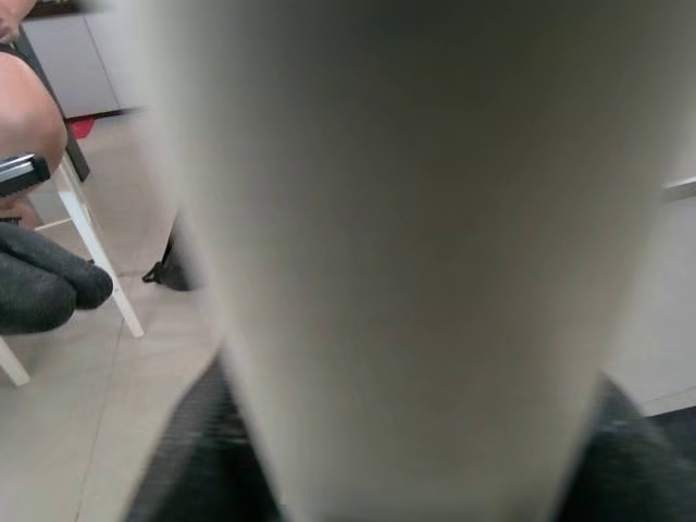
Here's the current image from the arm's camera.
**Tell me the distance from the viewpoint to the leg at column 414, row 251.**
0.051m.

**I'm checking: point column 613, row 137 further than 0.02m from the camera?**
Yes.

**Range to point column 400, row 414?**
0.061m.

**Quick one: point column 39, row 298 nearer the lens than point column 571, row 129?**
No.

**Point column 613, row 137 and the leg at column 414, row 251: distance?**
0.024m.

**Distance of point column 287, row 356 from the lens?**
0.062m.

